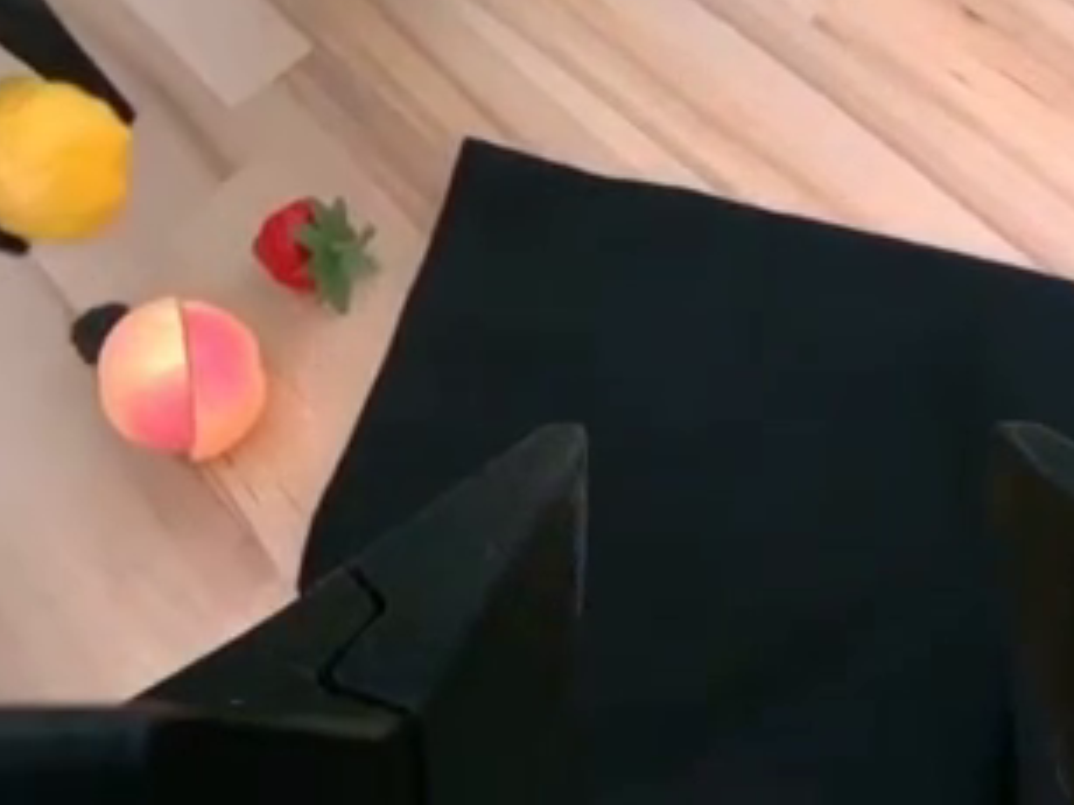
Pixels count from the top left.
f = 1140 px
[request] Keeping the peach-coloured ball where it is, which way must the black cloth at pixel <788, 358> be moved to reach it, right or left?
[reply] left
[request] Is the peach-coloured ball broader than 2.8 cm?
[reply] yep
